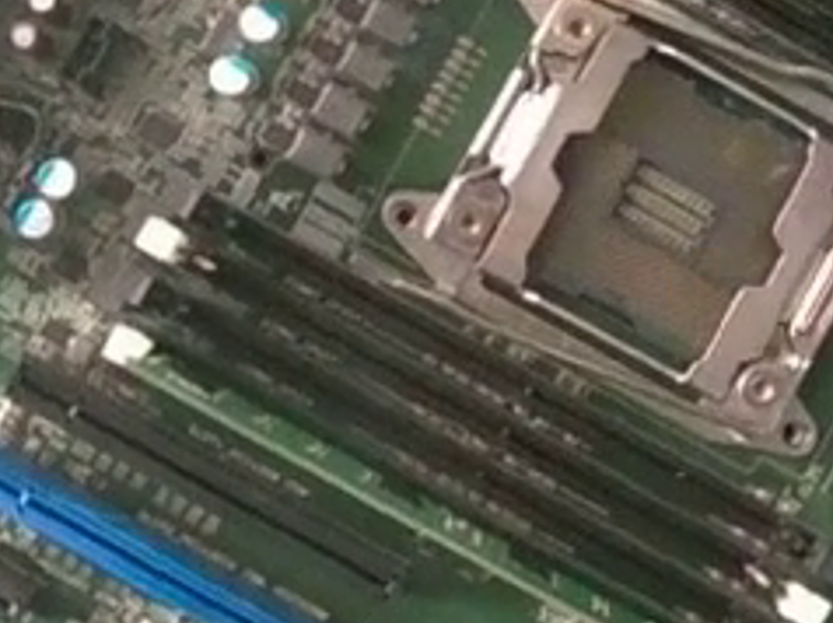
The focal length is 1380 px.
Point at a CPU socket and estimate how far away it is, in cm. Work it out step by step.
Location: (673, 201)
Edge pixels: (581, 367), (745, 45)
Apparent span = sqrt((745 - 581)^2 + (367 - 45)^2) = 361 px
Physical span ≈ 7.6 cm
Distance = focal length * physical span / apparent span = 1380 * 7.6 / 361 = 29.1 cm
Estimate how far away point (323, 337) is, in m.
0.29
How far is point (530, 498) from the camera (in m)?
0.29
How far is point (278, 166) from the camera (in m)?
0.29
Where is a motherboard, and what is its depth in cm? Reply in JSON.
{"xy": [540, 211], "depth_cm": 28.4}
